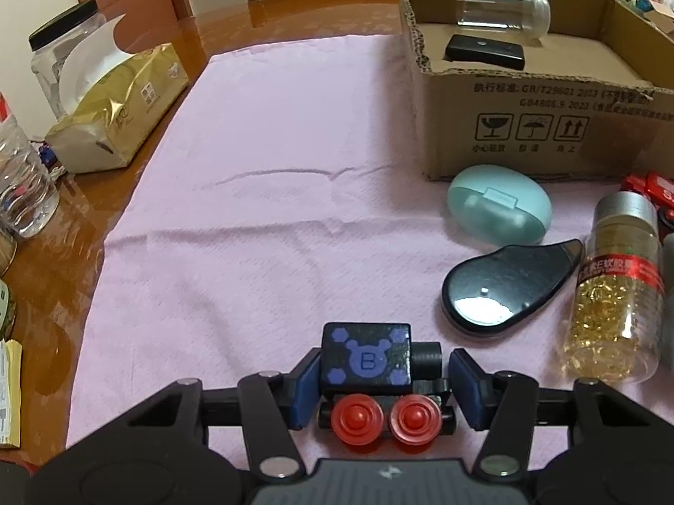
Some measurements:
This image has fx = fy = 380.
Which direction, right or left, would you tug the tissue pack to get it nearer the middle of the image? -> Right.
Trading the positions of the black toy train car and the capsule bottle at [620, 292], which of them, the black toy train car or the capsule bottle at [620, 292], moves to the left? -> The capsule bottle.
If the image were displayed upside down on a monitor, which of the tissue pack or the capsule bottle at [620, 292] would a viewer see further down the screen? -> The tissue pack.
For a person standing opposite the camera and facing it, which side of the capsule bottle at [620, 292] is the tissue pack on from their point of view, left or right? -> Right.
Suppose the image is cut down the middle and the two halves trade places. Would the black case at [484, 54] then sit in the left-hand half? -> Yes.
